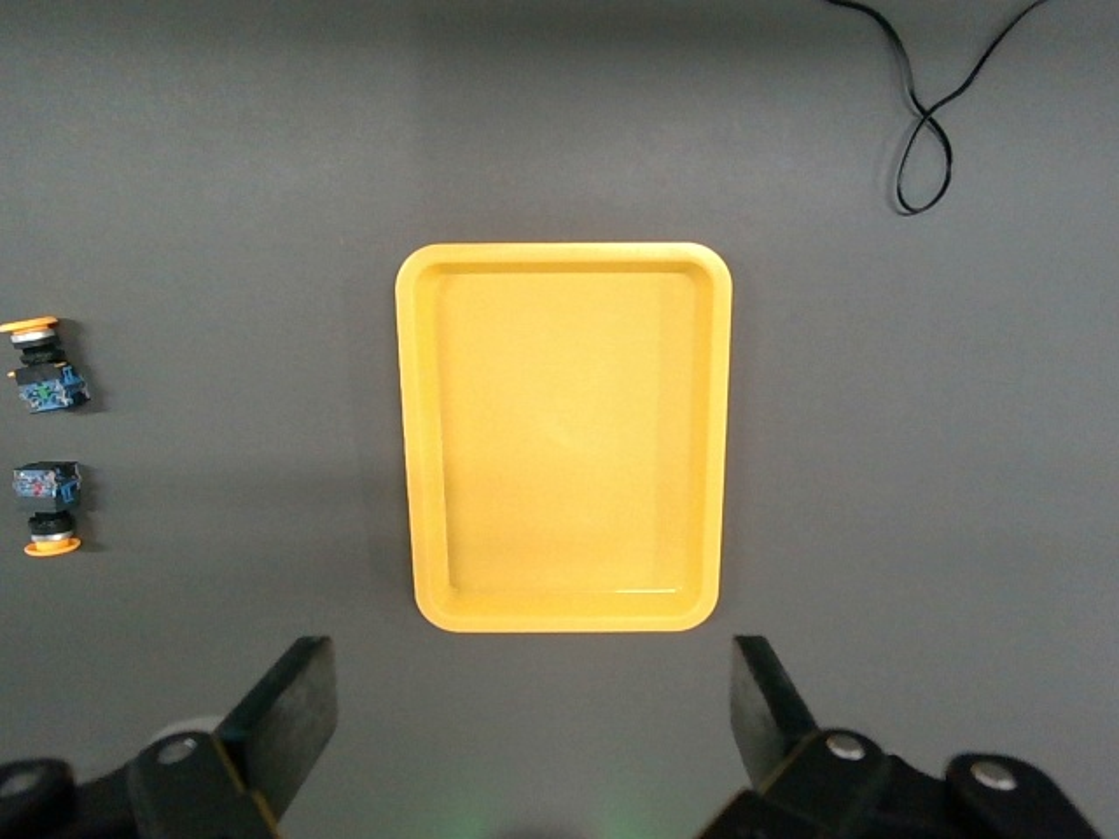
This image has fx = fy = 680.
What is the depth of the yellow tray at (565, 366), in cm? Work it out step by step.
True size ~ 33.3 cm
Opposite edges: (563, 243), (563, 630)
Size in pixels = 630 - 243 = 387 px
Depth = focal length * true size / size in pixels = 680 * 33.3 / 387 = 58.5 cm
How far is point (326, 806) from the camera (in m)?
0.68
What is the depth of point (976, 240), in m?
0.55
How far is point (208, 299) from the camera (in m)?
0.57
